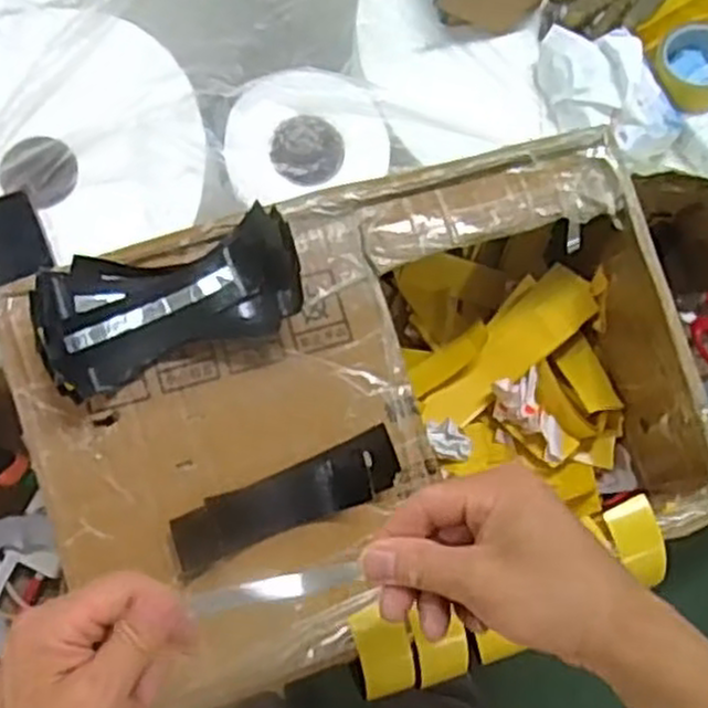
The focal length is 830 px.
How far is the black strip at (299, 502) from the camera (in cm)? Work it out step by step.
Edges: (173, 550), (396, 453)
Physical span ~ 16.2 cm
Span in the image = sqrt((396 - 173)**2 + (550 - 453)**2) = 243 px
Distance = focal length * physical span / span in the image = 830 * 16.2 / 243 = 55.3 cm
